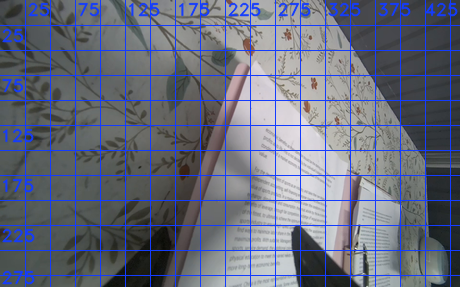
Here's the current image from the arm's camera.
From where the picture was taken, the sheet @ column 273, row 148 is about 146 millimetres away.
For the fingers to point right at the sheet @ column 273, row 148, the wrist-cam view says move up.
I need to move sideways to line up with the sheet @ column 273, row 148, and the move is 41 millimetres to the right.
